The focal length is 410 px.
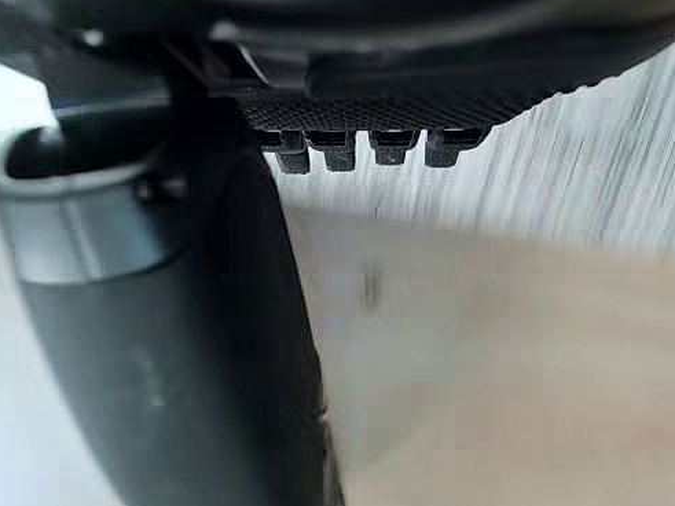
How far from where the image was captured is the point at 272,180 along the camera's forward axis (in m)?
0.068

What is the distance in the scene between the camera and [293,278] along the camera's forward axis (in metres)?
0.070

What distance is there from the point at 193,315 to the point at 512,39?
0.050m

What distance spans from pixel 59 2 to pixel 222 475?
0.208 ft

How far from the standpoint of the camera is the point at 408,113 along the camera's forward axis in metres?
0.072

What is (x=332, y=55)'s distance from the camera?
5.1 cm

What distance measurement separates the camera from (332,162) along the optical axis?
0.140 metres

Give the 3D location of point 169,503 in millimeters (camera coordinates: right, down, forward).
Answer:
(-26, 39, 66)

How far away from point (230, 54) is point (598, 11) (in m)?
0.043

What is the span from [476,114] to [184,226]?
0.054 metres

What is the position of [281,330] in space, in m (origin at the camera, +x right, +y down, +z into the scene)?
(-0.009, 0.012, 0.065)

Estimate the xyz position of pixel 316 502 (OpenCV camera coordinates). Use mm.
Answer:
(-4, 48, 80)

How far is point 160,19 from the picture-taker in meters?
0.046

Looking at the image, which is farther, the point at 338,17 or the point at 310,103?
the point at 310,103

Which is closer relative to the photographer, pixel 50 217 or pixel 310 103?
pixel 50 217

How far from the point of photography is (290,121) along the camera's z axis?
77 millimetres

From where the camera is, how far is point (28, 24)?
0.164 ft

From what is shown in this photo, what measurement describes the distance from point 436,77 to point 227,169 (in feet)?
0.100

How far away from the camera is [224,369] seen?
0.186 ft

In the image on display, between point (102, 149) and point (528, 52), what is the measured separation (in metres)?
0.052
